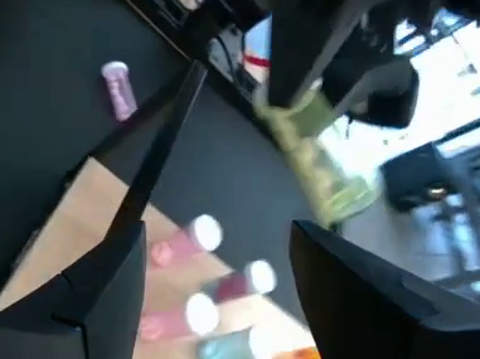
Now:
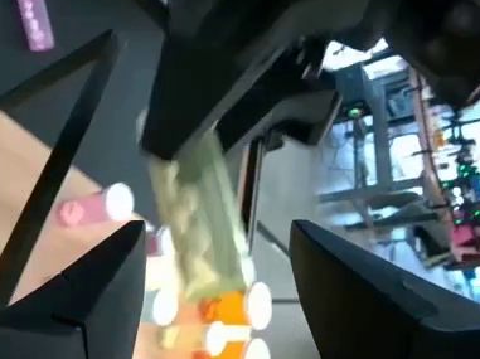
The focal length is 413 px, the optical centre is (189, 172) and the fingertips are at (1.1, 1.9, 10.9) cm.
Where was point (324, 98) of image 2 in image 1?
[403, 70]
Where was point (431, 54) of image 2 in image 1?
out of view
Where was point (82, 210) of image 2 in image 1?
[171, 250]
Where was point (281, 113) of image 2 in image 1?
[368, 85]
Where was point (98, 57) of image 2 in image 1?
[178, 94]
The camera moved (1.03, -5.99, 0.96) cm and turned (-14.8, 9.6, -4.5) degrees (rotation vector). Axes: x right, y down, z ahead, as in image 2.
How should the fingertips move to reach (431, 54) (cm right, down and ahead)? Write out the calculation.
Match in image 1: out of view, so can't triangulate
Depth by eye ~ 15.6 cm
Right of the camera ~ 9.3 cm
Down from the camera ~ -4.5 cm
Offset = (right, down, depth) - fingertips = (9.3, -4.5, 15.6) - (1.1, 1.9, 10.9) = (8.2, -6.4, 4.7) cm
Between the fingers? no
